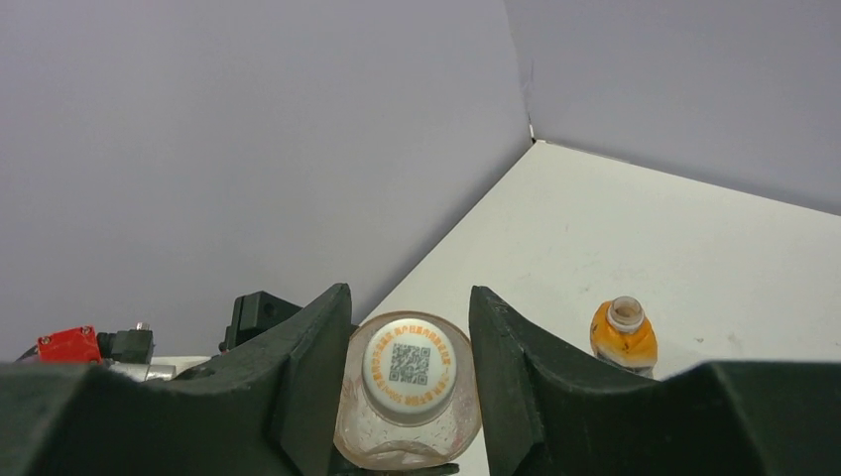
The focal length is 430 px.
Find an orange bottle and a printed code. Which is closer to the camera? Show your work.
Orange bottle: at (623, 341), depth: about 40.7 cm
Printed code: at (410, 356), depth: about 13.3 cm
Comparison: 13.3 < 40.7
Closer to the camera: printed code
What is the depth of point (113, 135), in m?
0.437
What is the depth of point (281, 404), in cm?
6.9
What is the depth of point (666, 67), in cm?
63.5
